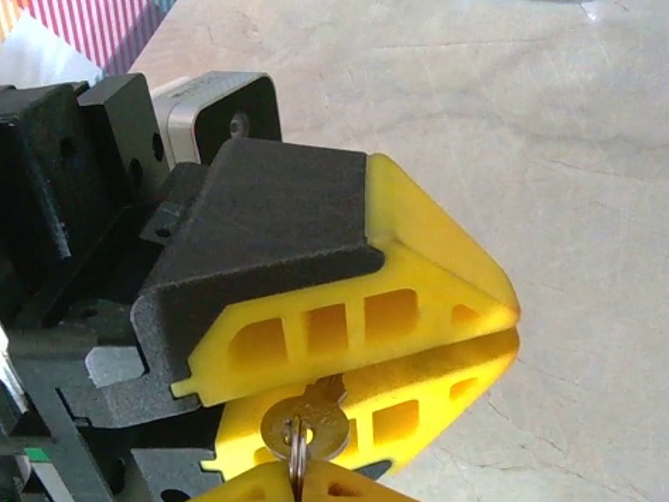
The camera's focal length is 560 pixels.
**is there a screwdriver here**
No.

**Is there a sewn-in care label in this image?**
No.

